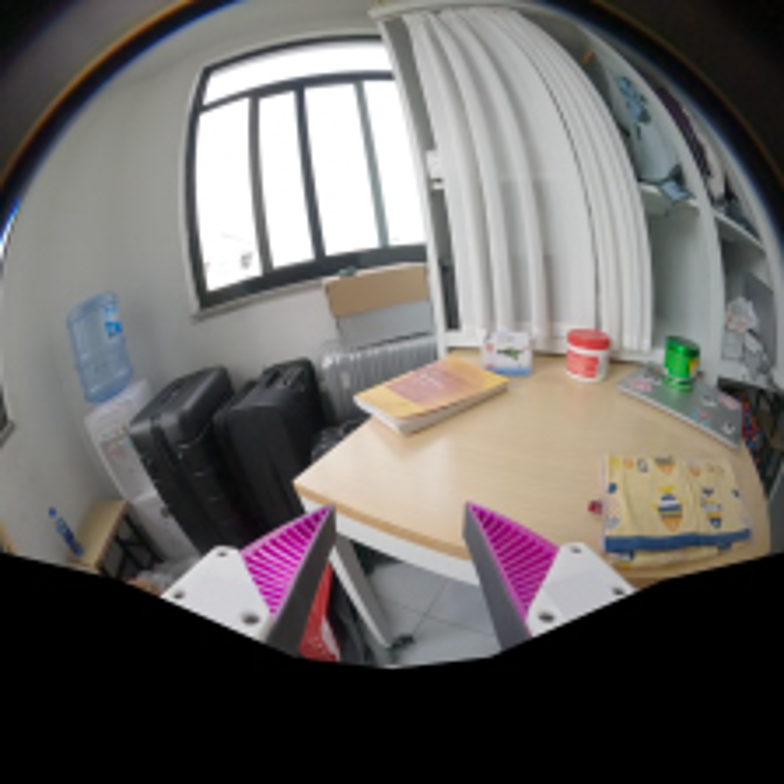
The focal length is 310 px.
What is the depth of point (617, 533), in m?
0.203
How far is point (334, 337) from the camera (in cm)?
117.3
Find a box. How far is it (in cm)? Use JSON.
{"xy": [386, 302], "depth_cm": 95.5}
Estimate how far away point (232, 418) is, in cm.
77.3
